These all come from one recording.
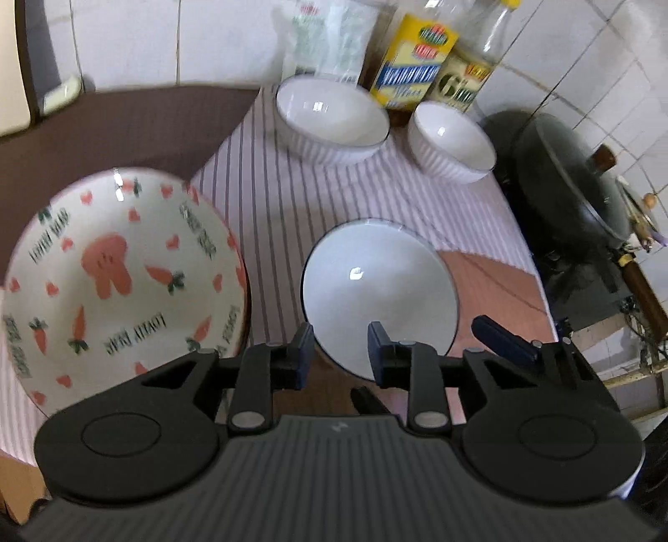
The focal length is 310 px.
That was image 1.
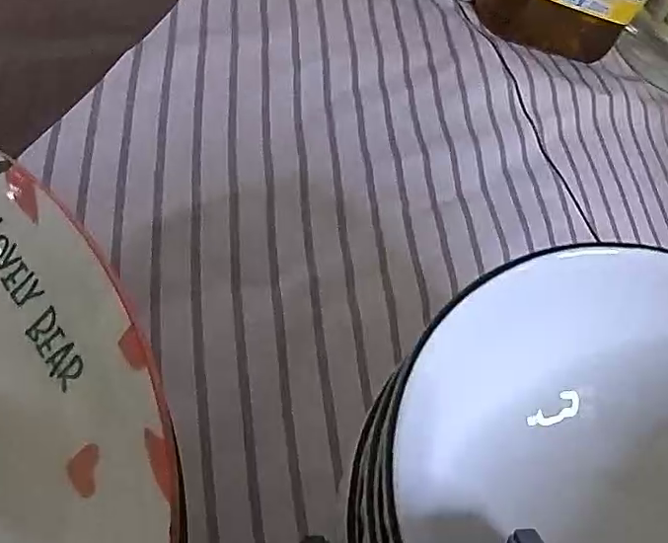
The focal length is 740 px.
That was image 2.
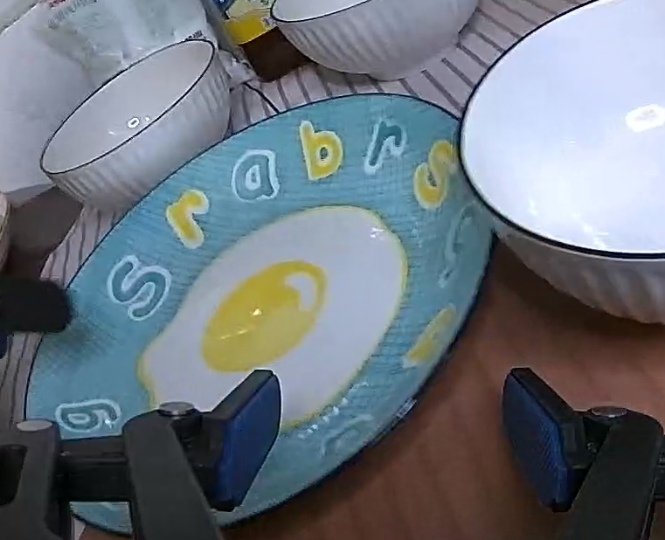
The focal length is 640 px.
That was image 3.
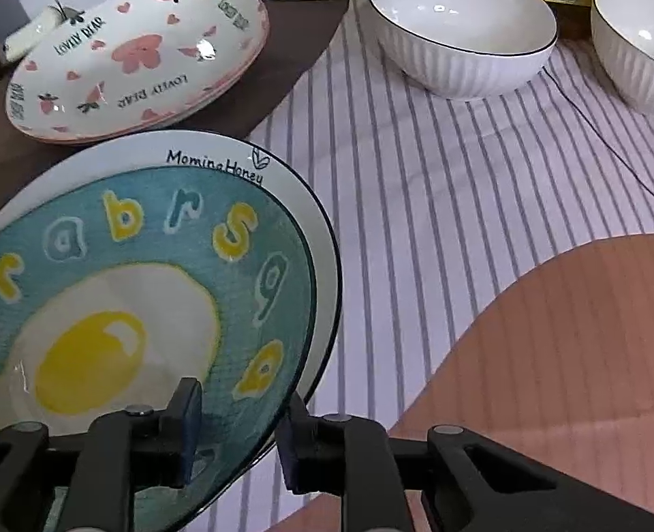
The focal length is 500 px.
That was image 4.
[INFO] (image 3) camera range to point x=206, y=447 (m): 0.11
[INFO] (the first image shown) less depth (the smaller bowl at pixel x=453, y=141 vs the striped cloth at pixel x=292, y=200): striped cloth
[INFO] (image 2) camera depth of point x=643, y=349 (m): 0.18
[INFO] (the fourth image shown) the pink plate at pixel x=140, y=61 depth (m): 0.35
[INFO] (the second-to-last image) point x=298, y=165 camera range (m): 0.29
